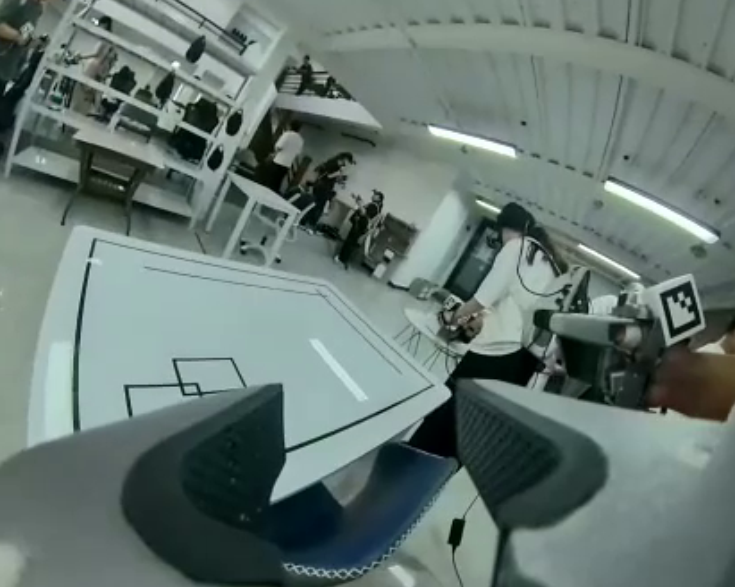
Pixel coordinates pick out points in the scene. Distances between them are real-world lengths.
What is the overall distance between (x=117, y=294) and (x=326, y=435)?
416mm

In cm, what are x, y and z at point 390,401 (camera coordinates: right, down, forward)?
(4.9, 23.2, 57.1)

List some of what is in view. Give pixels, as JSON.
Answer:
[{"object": "chair", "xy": [363, 509]}]

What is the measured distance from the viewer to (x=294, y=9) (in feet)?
6.839

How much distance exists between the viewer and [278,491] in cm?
28.2

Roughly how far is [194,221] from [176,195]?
1.598ft

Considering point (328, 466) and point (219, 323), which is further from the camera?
point (219, 323)

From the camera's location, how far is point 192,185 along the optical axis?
111.32 inches

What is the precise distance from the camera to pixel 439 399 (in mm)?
677

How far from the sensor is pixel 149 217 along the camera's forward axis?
219.7 cm

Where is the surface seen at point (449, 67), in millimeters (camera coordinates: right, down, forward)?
(839, -2210, 2064)

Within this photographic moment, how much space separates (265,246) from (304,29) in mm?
2804

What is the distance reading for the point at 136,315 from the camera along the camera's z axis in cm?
36.3

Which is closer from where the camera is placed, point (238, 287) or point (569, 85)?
point (238, 287)

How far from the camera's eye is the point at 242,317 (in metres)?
0.544

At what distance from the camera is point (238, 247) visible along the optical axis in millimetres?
2873

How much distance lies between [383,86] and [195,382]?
3.951 m
